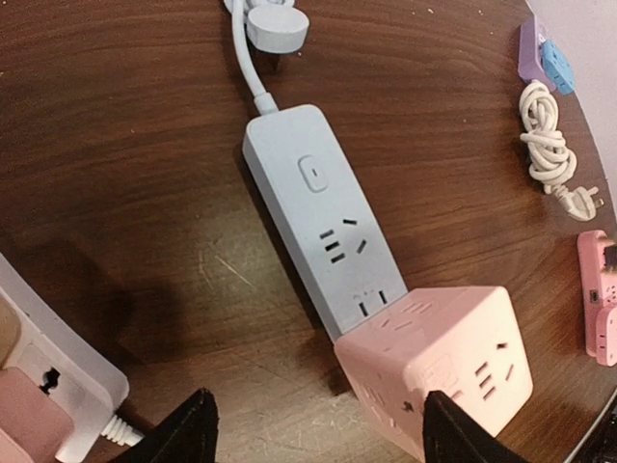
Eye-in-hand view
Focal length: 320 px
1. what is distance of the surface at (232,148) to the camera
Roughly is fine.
174 millimeters.
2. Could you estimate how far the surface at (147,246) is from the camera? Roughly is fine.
150 millimeters.
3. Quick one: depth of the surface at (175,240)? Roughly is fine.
156 millimeters.
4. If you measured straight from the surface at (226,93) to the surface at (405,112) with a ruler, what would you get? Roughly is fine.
129 millimeters.
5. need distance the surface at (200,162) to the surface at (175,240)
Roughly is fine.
45 millimeters.
